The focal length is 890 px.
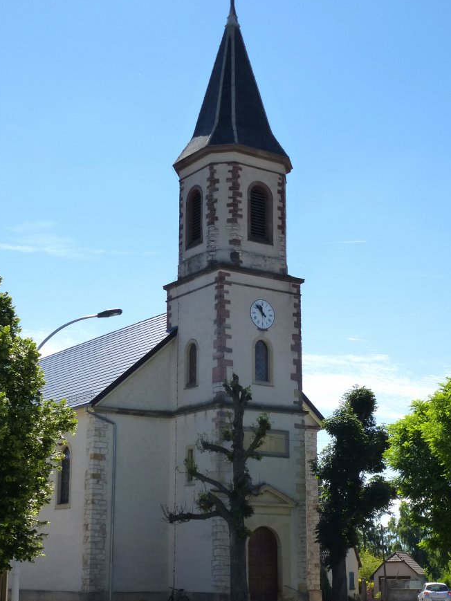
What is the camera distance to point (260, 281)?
35.0 metres

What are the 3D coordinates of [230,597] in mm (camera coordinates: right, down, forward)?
(171, 9815, 29504)

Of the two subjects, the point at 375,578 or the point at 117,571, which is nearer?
the point at 117,571

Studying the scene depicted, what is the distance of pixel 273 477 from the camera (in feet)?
110

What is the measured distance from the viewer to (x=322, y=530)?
106 feet

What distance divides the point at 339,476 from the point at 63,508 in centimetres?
1093

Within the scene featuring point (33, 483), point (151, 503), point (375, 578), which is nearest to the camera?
point (33, 483)

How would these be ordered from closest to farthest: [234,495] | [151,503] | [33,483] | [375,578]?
[33,483] → [234,495] → [151,503] → [375,578]

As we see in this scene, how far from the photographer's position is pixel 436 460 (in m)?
24.7

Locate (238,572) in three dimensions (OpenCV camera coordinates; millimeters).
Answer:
(410, 8740, 28665)

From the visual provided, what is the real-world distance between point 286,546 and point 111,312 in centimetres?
1423

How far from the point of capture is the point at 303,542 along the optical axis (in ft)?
109

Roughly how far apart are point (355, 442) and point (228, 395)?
5.00 m

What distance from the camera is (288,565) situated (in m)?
32.9

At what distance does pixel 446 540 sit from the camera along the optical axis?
2487 cm

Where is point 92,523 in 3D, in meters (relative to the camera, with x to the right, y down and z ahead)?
(-4.87, 8.17, 32.64)

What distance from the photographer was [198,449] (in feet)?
106

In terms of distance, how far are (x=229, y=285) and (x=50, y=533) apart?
12114 mm

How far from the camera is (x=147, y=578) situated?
33.3m

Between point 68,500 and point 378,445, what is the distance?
1213 cm

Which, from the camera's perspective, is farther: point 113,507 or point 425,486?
point 113,507

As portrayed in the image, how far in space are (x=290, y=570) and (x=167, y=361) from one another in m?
9.25
